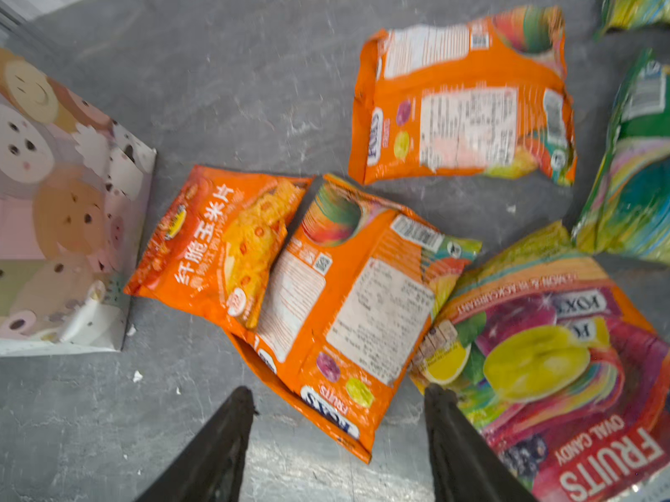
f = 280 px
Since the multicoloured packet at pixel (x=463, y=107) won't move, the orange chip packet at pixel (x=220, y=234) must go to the right in the image to meet it.
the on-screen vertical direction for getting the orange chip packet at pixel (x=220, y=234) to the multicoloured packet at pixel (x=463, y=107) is up
